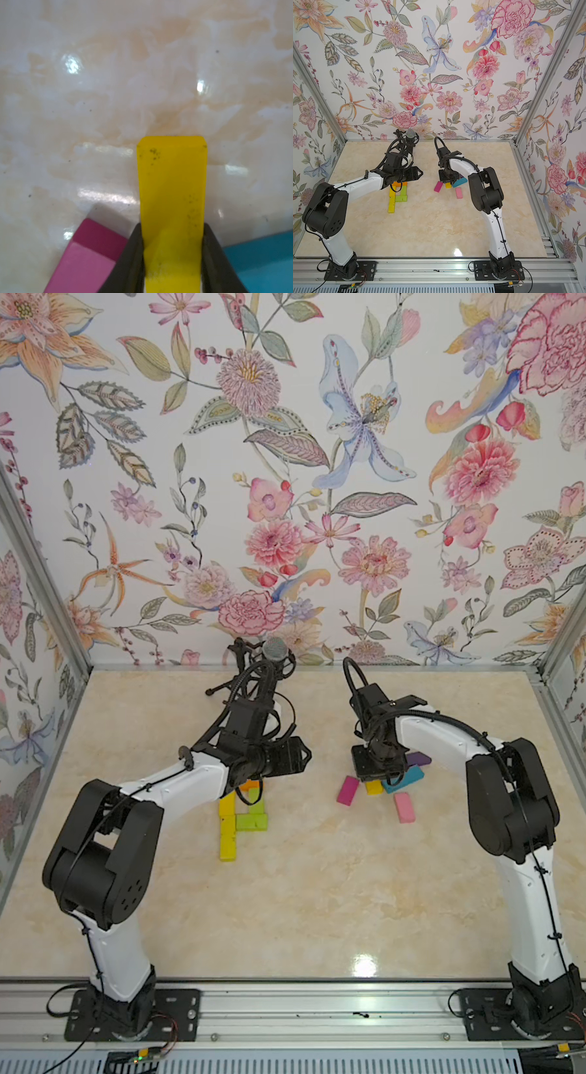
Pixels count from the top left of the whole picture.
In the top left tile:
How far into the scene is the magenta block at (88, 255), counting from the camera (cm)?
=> Depth: 8.8 centimeters.
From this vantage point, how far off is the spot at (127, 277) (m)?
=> 0.065 meters from the camera.
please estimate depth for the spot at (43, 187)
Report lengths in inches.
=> It's 4.1 inches away.
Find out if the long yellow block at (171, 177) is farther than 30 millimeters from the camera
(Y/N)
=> Y.
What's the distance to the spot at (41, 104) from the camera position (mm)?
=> It's roughly 90 millimeters from the lens.
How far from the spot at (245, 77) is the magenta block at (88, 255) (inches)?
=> Roughly 4.2 inches.
